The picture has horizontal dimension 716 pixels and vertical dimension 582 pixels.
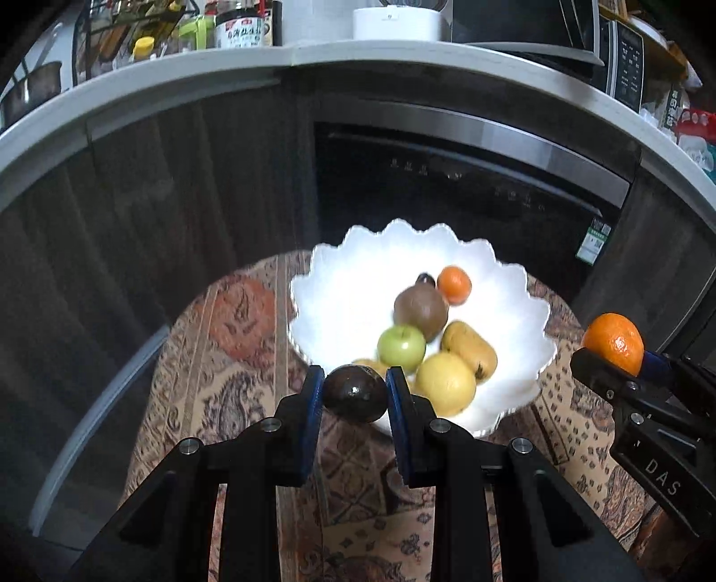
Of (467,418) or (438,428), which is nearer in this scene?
(438,428)

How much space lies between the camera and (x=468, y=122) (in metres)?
0.338

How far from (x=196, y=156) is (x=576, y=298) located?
2.374 feet

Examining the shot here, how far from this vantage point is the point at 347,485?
0.669 feet

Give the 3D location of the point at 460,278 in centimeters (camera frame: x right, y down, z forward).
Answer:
(13.2, -3.2, 32.4)

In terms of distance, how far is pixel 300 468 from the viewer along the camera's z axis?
0.061 metres

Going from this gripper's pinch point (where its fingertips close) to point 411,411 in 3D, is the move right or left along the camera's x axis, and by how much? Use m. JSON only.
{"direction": "right", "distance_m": 0.019}

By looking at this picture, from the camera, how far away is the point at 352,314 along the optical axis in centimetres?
31.8

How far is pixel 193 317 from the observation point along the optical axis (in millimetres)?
332

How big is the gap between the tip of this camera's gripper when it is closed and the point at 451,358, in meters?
0.134

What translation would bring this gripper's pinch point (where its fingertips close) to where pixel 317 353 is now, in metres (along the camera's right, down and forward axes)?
(-0.033, 0.010, 0.116)

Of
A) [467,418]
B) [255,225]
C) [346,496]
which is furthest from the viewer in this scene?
[255,225]

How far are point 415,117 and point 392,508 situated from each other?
1.716ft

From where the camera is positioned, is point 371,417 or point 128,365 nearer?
point 371,417

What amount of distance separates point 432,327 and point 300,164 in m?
0.456

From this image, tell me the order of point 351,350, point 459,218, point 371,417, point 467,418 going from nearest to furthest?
1. point 371,417
2. point 467,418
3. point 351,350
4. point 459,218

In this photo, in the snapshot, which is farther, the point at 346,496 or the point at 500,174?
the point at 500,174

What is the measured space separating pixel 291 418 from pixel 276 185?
53.4 centimetres

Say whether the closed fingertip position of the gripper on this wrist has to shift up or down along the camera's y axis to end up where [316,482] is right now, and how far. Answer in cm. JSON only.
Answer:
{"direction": "down", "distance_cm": 12.2}

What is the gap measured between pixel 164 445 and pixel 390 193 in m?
0.534

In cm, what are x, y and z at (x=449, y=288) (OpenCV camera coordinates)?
(11.8, -1.9, 32.7)

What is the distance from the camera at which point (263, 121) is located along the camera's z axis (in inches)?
15.87

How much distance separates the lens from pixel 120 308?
29.1 cm

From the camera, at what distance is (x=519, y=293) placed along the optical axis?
0.296 m

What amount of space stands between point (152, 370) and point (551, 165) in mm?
736

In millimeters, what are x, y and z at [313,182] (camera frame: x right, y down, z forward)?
(-89, -267, 559)

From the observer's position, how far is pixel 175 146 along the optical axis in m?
0.280
